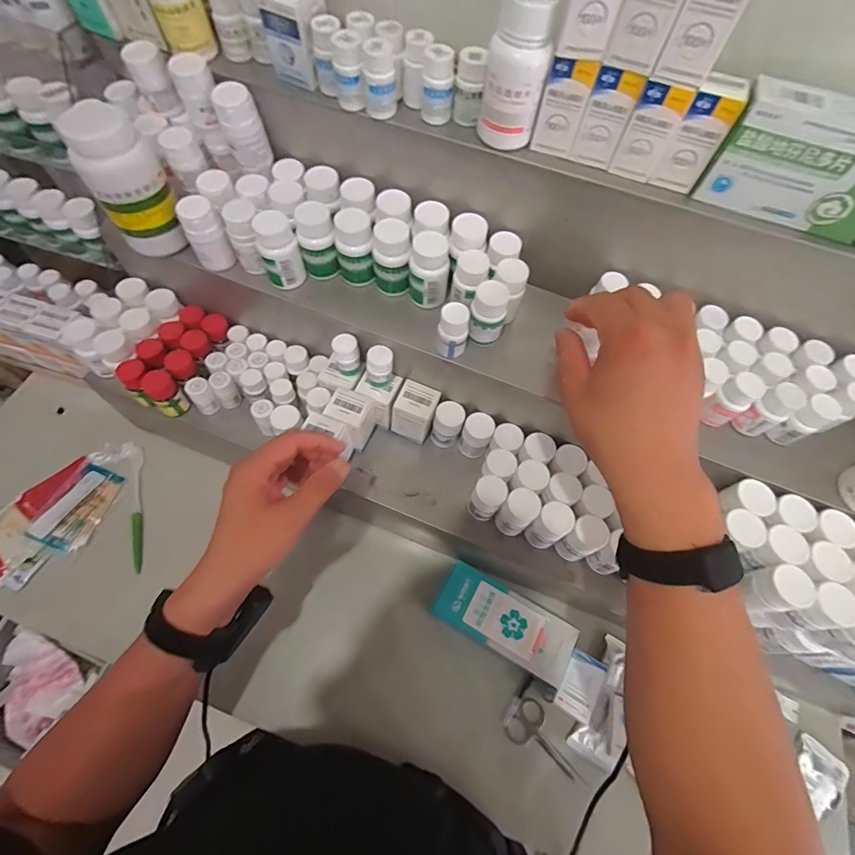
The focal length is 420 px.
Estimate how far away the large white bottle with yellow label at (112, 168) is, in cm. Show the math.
Edge pixels: (76, 102), (177, 253)
Real size ≈ 17.4 cm
Size in pixels = √((177 − 76)² + (253 − 102)²) = 182 px
Distance from the camera = focal length × real size / size in pixels = 420 × 17.4 / 182 = 40.2 cm
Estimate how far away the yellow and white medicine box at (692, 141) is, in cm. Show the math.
Edge pixels: (735, 77), (667, 190)
Real size ≈ 9.7 cm
Size in pixels = √((735 − 667)² + (190 − 77)²) = 132 px
Distance from the camera = focal length × real size / size in pixels = 420 × 9.7 / 132 = 30.9 cm
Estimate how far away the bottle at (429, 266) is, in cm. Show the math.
Edge pixels: (429, 231), (429, 309)
Real size ≈ 7.6 cm
Size in pixels = 309 − 231 = 78 px
Distance from the camera = focal length × real size / size in pixels = 420 × 7.6 / 78 = 40.9 cm
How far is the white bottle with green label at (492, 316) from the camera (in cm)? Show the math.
Edge pixels: (494, 279), (480, 345)
Real size ≈ 6.2 cm
Size in pixels = √((494 − 480)² + (345 − 279)²) = 67 px
Distance from the camera = focal length × real size / size in pixels = 420 × 6.2 / 67 = 38.9 cm
